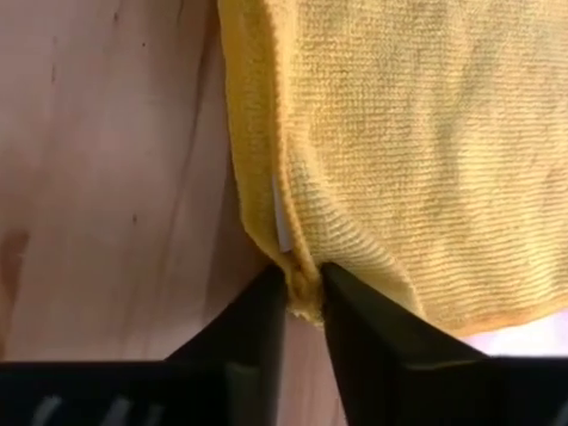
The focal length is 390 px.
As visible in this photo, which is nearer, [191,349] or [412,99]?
[191,349]

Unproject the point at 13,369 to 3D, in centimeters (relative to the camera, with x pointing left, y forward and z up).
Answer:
(2.5, 3.4, -1.4)

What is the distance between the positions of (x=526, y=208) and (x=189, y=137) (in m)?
0.114

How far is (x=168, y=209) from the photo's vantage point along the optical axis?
97mm

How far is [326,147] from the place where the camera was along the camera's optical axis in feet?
0.356

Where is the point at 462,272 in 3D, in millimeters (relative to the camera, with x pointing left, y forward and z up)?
(-56, 125, -19)

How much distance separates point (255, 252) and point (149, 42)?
0.060 m

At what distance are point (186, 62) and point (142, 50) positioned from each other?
1.1cm

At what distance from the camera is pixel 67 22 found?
0.088m

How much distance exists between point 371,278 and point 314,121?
47mm

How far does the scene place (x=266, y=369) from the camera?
0.215 feet

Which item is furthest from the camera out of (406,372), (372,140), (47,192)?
(372,140)

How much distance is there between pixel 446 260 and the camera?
4.83 inches

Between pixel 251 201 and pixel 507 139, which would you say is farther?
pixel 507 139

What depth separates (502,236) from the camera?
13.1cm

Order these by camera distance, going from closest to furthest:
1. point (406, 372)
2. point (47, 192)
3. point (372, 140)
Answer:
point (406, 372)
point (47, 192)
point (372, 140)

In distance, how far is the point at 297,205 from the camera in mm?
102

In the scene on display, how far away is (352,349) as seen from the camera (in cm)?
7.9

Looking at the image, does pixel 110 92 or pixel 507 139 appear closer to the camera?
pixel 110 92

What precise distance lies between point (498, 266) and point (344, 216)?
0.198 feet

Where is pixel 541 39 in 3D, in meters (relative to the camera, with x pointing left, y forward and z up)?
(-0.088, 0.135, 0.059)

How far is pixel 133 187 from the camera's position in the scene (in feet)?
0.307

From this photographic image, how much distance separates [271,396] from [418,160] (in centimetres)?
8.0
